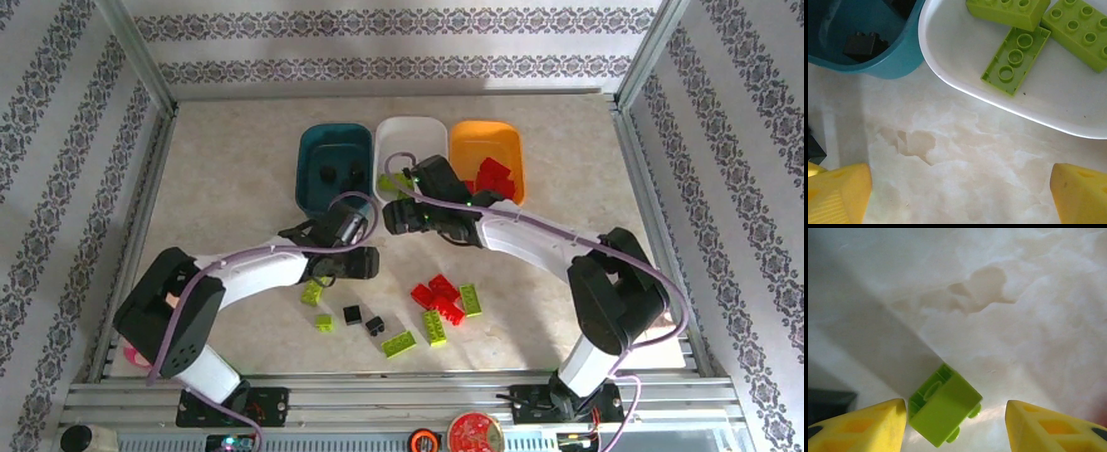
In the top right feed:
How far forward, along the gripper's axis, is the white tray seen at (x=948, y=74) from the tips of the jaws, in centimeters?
About 6.5 centimeters.
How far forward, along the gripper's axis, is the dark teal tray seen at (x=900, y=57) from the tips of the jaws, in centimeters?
About 9.6 centimeters.
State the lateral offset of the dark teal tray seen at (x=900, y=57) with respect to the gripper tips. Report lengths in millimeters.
46 millimeters left or so.
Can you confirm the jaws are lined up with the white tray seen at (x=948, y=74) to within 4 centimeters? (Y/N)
Y.
